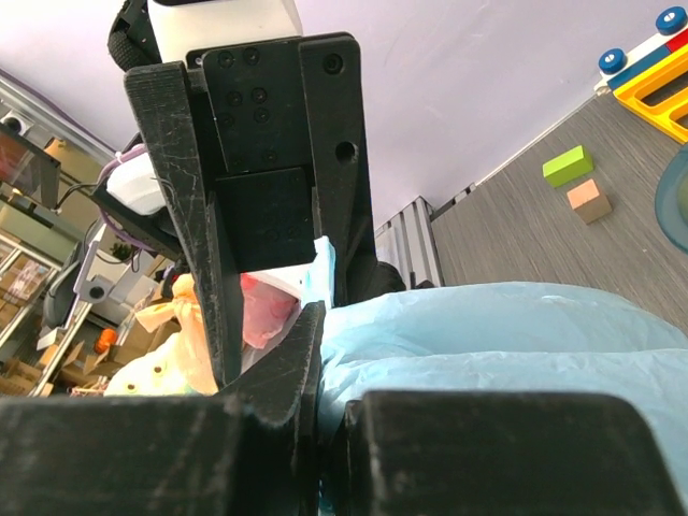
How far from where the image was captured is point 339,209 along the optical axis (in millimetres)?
174

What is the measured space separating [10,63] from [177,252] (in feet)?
1.454

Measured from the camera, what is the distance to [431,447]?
0.032 metres

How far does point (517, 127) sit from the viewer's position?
2.426 ft

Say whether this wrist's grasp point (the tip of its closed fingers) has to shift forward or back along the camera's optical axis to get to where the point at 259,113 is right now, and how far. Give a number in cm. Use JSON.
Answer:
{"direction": "forward", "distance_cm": 3.2}

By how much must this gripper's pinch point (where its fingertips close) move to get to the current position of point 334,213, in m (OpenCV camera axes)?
(0.002, -0.034, 0.024)

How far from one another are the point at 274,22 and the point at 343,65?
0.035 meters

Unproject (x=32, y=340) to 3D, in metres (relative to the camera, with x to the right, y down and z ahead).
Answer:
(-2.447, 0.646, 3.577)

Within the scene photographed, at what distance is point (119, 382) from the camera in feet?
4.566

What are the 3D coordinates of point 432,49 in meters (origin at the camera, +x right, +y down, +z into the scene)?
(0.127, -0.298, 0.666)

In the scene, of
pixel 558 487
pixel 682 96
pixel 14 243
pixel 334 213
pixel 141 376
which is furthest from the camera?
pixel 14 243

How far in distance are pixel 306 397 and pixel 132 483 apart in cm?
4.7

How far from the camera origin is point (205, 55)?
0.172m

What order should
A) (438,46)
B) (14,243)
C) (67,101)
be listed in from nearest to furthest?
(438,46)
(67,101)
(14,243)

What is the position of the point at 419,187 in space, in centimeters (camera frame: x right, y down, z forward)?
(13.1, -12.2, 81.2)

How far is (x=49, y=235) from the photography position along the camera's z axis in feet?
12.827

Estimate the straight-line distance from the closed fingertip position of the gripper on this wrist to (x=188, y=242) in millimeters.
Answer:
58

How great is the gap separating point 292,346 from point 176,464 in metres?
0.073

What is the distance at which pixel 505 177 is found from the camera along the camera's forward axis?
67.0cm

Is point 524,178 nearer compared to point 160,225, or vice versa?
point 160,225

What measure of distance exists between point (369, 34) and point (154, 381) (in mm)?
1180

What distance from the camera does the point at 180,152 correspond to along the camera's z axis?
0.169 meters

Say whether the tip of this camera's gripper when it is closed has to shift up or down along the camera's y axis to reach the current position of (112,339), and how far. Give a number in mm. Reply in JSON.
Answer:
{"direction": "down", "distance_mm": 659}

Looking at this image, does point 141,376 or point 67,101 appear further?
point 141,376

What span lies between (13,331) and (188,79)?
415.2cm

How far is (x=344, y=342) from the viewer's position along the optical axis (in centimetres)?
10.4

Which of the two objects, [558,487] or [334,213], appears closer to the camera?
[558,487]
